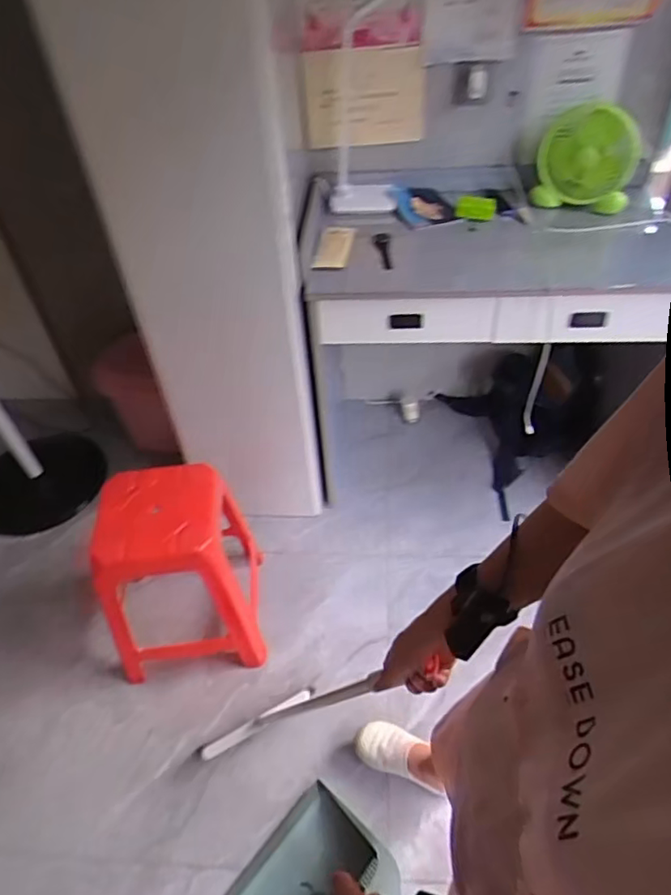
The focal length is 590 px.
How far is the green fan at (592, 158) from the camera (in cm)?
131.8
